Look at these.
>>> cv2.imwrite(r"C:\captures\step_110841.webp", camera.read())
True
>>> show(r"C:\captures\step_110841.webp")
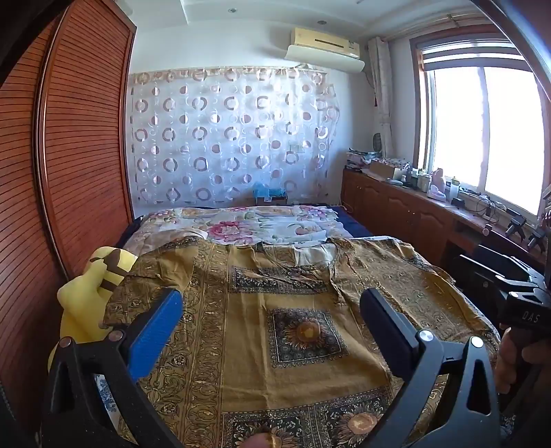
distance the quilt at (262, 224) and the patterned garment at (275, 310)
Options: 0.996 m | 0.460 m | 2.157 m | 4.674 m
0.996 m
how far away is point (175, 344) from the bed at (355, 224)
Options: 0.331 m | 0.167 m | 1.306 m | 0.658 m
1.306 m
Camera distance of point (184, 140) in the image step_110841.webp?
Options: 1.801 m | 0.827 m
1.801 m
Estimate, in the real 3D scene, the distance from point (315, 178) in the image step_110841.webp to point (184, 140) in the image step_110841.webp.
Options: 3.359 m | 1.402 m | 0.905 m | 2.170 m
1.402 m
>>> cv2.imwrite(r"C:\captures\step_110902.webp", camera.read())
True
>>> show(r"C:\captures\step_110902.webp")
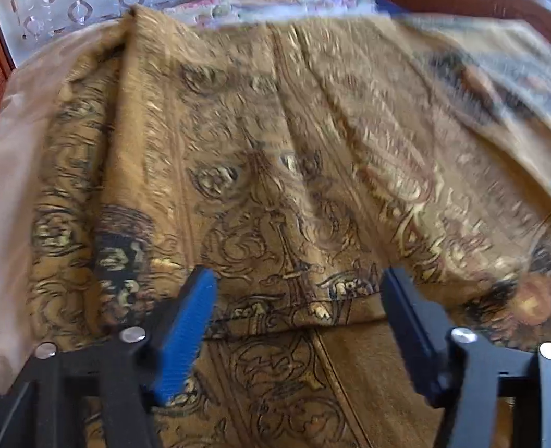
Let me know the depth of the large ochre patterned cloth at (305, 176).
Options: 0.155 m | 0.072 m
0.155 m
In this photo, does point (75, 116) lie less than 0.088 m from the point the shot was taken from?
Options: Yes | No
No
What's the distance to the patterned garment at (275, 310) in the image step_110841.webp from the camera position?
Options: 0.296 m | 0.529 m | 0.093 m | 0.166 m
0.296 m
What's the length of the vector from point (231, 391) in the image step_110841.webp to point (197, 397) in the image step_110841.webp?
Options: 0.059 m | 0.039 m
0.039 m
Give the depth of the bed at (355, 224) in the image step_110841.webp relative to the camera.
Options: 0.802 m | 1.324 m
1.324 m
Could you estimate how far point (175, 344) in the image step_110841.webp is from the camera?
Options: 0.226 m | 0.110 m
0.226 m
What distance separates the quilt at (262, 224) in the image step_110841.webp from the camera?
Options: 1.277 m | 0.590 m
1.277 m
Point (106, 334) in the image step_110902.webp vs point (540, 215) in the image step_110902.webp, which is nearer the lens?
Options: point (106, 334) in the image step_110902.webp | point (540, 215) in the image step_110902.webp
point (106, 334) in the image step_110902.webp
